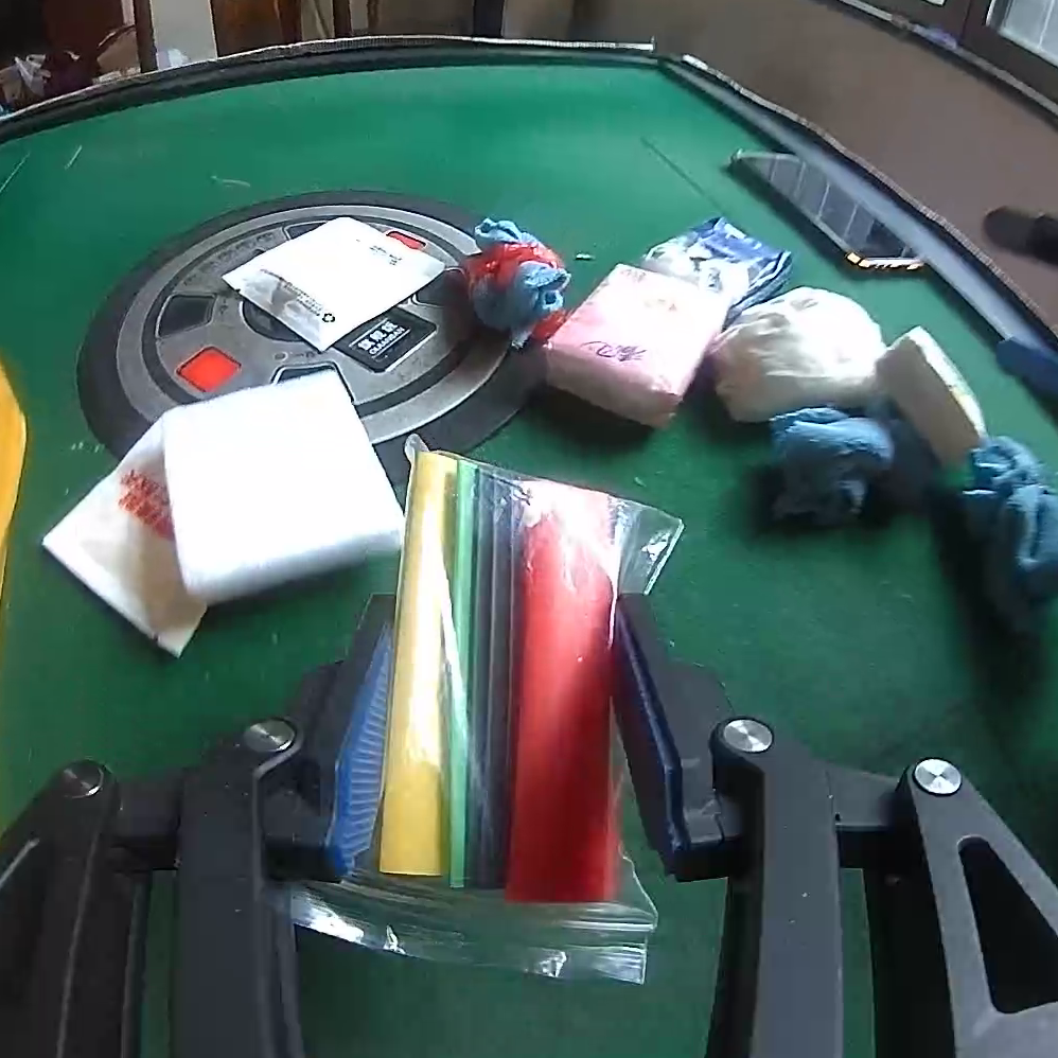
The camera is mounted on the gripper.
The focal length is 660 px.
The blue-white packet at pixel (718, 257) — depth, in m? Roughly 0.308 m.
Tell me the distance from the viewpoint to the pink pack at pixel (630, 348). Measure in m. It's 0.253 m away.
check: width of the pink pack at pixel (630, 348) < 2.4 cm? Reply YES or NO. NO
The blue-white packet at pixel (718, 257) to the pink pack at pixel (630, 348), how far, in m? Somewhere around 0.098 m.
